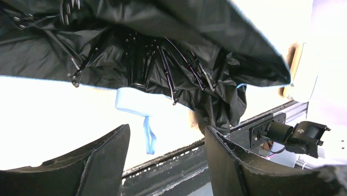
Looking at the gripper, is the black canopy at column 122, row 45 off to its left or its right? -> Left.
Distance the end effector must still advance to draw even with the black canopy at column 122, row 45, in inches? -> About 6.1 inches.
